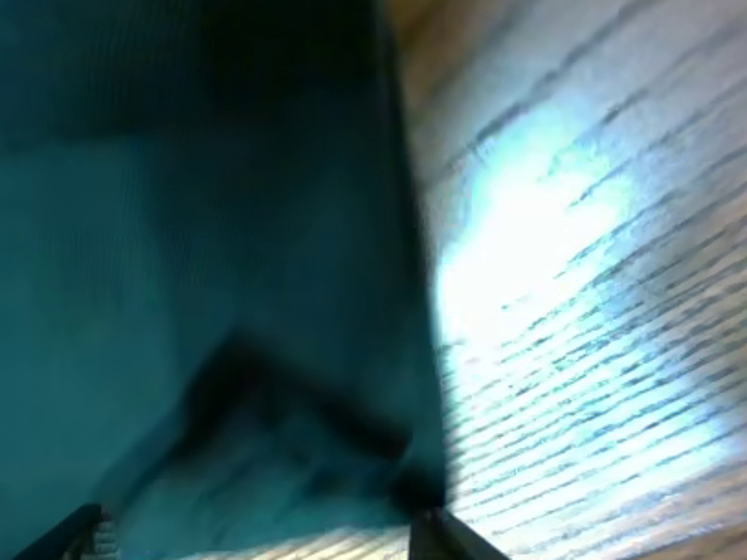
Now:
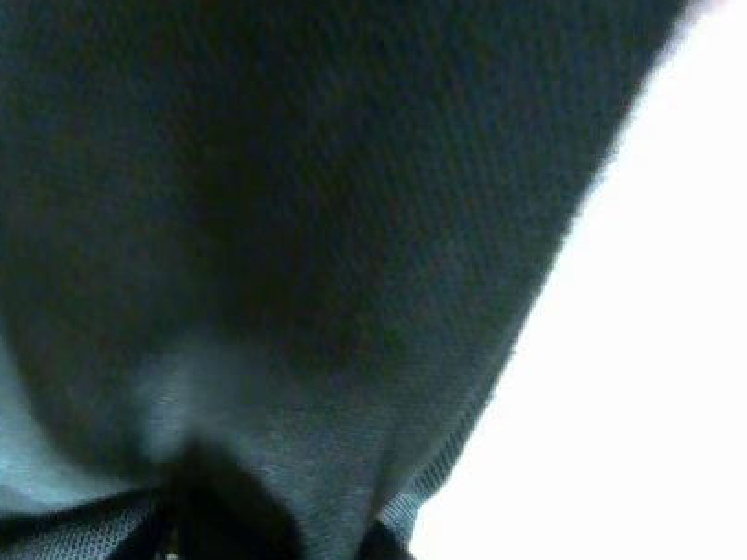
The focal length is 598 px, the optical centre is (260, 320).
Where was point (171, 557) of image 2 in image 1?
on the gripper
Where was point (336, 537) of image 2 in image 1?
moved
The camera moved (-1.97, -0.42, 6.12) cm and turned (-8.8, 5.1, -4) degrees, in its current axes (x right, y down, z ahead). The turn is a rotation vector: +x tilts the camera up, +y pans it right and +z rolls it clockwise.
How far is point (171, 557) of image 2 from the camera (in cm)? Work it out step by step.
Same point in image 1: it moves with the camera, so can't triangulate
Depth ≈ 7.1 cm
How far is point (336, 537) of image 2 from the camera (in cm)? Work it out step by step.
Same point in image 1: it moved, so can't triangulate
Depth ≈ 7.4 cm
